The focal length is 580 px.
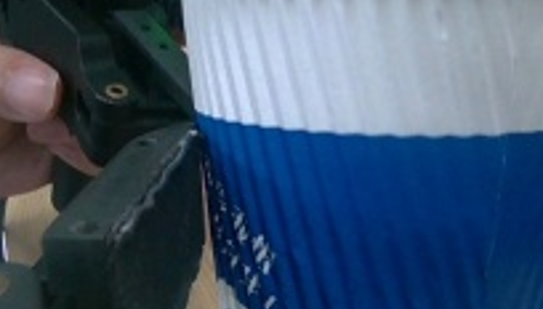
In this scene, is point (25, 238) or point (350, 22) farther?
point (25, 238)

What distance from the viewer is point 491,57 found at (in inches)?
2.50

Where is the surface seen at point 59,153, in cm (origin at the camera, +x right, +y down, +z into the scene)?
(-7.3, -0.1, 21.2)

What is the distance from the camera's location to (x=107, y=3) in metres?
0.17

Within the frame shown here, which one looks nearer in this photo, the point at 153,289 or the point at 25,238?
the point at 153,289

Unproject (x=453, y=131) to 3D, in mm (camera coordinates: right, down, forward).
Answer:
(21, -3, 65)

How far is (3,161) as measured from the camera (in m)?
0.22

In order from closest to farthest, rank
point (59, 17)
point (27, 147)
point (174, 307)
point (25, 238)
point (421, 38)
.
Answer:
point (421, 38)
point (174, 307)
point (59, 17)
point (27, 147)
point (25, 238)

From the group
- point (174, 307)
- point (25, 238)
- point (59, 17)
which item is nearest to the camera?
point (174, 307)

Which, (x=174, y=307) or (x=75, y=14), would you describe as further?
(x=75, y=14)

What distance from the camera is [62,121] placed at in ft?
0.59

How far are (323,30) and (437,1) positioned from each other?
13 millimetres

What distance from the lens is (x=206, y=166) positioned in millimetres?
90

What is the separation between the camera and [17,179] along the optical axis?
23.4cm

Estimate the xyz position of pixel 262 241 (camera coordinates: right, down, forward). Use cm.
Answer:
(-0.1, 1.1, 7.8)

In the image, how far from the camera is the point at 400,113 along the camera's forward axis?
65mm

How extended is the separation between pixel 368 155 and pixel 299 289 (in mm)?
21

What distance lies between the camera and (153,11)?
17.8 centimetres

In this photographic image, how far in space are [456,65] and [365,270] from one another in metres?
0.03

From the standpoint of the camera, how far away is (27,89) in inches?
6.25

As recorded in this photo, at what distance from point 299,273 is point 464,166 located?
0.99 inches

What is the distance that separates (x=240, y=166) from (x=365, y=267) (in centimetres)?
2.1
